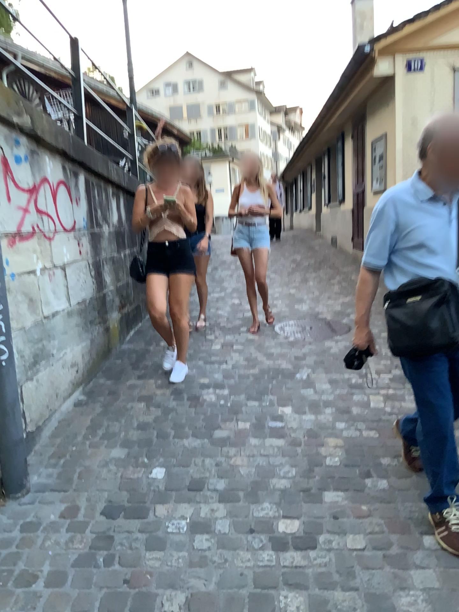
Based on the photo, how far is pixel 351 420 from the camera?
2.99m

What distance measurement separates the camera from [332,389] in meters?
3.47

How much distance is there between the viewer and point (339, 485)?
2336 millimetres

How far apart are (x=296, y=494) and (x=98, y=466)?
1001 millimetres

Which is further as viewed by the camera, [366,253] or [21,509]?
[21,509]

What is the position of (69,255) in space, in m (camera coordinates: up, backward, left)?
(0.29, -3.40, 1.06)

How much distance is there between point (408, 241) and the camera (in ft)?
6.42

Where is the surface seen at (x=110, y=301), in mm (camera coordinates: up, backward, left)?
(-17, -4395, 1022)

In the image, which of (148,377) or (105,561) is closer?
(105,561)

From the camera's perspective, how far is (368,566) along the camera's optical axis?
1.83 metres

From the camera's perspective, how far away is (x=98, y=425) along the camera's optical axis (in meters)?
3.03

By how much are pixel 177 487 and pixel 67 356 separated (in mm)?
1307

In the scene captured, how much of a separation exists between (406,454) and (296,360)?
1.74 m

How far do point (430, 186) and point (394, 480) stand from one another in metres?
1.33

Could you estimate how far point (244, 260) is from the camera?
16.0 ft

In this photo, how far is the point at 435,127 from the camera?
1913 millimetres

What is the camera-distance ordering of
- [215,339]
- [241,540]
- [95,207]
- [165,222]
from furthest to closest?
[215,339] > [95,207] > [165,222] > [241,540]

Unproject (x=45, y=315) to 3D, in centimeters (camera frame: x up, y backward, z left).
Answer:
(-9, -292, 105)

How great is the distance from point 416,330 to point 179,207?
2172 mm

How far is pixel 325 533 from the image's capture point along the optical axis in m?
2.01

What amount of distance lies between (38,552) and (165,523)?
19.3 inches

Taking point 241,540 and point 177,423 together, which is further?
point 177,423

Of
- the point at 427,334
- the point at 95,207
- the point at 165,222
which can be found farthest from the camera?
the point at 95,207
